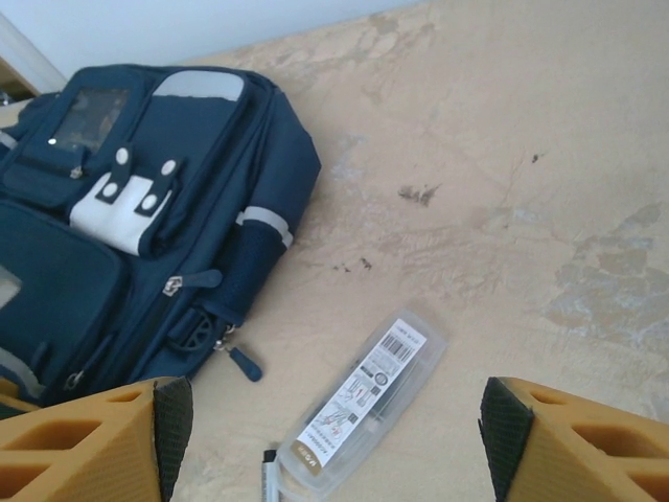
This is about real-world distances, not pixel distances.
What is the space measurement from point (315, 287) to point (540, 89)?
267 millimetres

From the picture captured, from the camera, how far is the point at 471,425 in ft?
0.84

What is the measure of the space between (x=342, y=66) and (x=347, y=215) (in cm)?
19.7

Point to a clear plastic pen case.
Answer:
(361, 403)

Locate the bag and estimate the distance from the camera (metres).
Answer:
(157, 241), 0.323 metres

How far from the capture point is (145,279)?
1.012ft

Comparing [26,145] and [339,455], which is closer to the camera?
[339,455]

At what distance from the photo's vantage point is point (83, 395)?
28.8 cm

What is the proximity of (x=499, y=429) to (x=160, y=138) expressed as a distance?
377 mm

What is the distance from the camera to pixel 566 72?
0.37m

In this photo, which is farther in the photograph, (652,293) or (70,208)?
(70,208)

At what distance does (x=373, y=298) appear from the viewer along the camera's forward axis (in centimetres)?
31.3

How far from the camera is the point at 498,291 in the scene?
291 mm

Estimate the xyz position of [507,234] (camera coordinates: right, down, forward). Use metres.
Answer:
(0.132, -0.010, 0.309)

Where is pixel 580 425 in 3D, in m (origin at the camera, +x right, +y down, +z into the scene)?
(0.043, 0.030, 0.070)

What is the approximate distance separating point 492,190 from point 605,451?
0.28 m

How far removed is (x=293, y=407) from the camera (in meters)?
0.29

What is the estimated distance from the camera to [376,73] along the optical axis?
43.1cm

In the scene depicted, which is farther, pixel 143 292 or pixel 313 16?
pixel 313 16
